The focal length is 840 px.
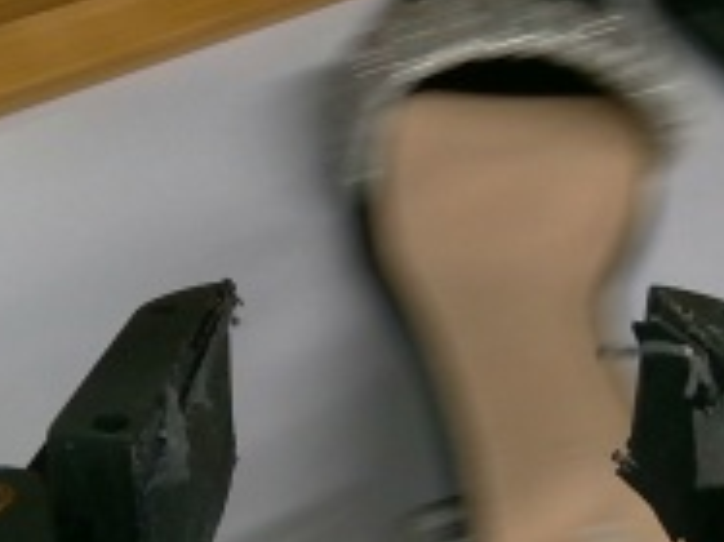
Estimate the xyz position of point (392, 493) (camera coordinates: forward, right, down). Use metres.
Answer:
(0.202, 0.008, 0.054)

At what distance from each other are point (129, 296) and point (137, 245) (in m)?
0.014

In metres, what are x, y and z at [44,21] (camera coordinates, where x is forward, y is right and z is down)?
(0.227, -0.084, -0.066)

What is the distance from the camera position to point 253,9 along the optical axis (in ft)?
0.805

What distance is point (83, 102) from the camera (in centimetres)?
23.0

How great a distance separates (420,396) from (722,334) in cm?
12.8

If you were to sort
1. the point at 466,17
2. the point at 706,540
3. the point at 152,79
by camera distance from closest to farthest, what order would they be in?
1. the point at 706,540
2. the point at 466,17
3. the point at 152,79

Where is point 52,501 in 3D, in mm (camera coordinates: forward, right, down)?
(71, -27, 20)

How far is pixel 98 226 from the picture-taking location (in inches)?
8.48

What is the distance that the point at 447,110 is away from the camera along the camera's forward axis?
22.2 centimetres

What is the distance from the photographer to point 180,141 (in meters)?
0.231

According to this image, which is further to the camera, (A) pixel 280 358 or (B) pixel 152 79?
(B) pixel 152 79

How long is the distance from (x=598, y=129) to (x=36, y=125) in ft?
0.490

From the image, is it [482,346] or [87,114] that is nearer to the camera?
[482,346]

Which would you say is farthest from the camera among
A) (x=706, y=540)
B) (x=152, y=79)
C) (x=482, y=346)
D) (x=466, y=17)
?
(x=152, y=79)

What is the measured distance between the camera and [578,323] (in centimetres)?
19.9

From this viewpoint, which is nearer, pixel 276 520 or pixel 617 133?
pixel 276 520

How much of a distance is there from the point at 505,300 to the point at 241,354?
66mm

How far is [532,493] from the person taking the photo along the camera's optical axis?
16.8cm

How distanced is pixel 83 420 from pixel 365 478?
5.37 inches

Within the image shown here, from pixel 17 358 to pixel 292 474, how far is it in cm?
7.0

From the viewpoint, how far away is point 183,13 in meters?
0.238

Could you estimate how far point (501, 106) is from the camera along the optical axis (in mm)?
224
